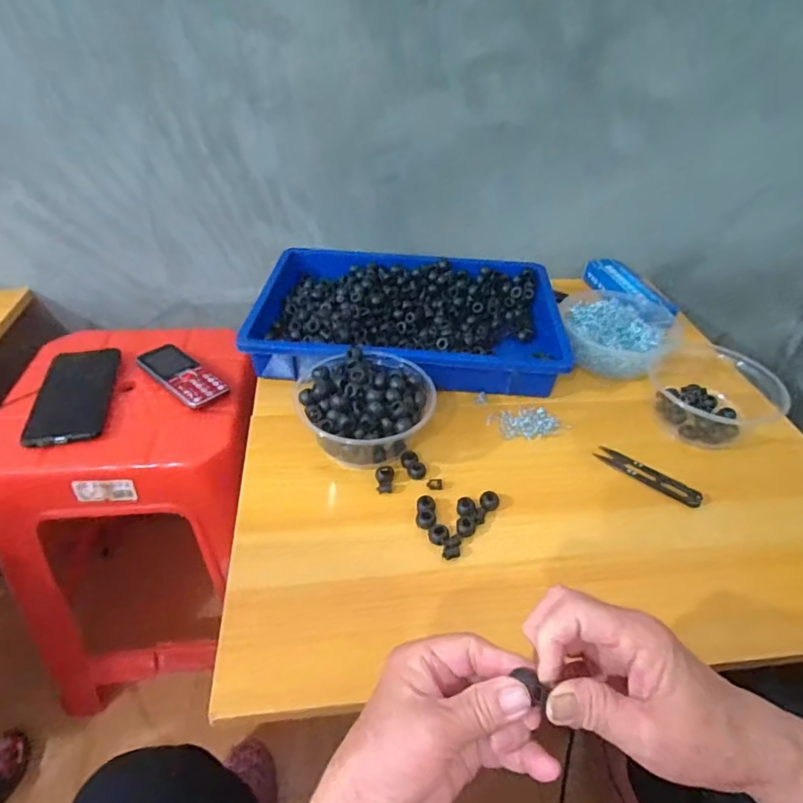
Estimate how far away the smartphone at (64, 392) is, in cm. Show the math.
Edges: (117, 349), (23, 446)
Actual size across the line of sight ≈ 15.6 cm
Size in pixels = √((117 − 23)² + (446 − 349)²) = 135 px
Focal length ≈ 530 px
Distance = focal length × actual size ÷ size in pixels = 530 × 15.6 ÷ 135 = 61.2 cm
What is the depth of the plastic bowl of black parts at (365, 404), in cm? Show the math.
Edges: (295, 403), (436, 403)
Actual size across the line of sight ≈ 14.0 cm
Size in pixels = 436 − 295 = 141 px
Distance = focal length × actual size ÷ size in pixels = 530 × 14.0 ÷ 141 = 52.6 cm
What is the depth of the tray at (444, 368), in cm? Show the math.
Edges: (239, 331), (573, 353)
Actual size across the line of sight ≈ 42.1 cm
Size in pixels = √((573 − 239)² + (353 − 331)²) = 335 px
Distance = focal length × actual size ÷ size in pixels = 530 × 42.1 ÷ 335 = 66.6 cm
